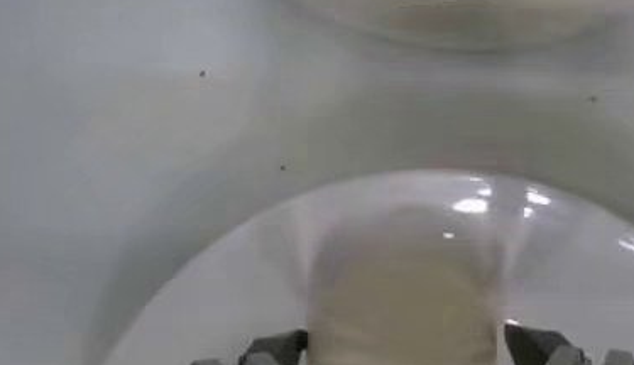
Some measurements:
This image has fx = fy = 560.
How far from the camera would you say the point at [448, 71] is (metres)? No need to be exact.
0.27
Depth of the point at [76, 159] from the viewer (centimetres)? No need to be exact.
28
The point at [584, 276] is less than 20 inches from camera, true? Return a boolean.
true
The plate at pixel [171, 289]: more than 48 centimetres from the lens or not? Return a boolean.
false
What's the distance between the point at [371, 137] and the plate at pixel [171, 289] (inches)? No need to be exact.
4
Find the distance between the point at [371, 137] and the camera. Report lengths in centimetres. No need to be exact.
27
